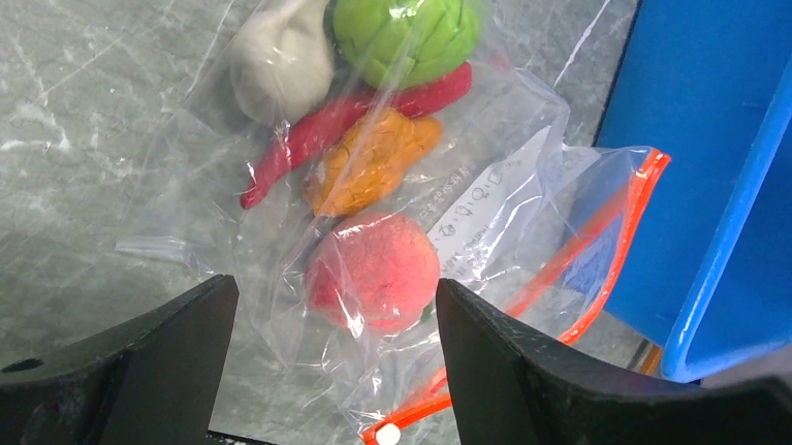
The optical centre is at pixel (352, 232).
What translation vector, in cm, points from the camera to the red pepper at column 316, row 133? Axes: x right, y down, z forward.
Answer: [-1.9, -5.0, 22.6]
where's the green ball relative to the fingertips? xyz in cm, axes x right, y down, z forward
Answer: [3.0, -10.8, 4.2]
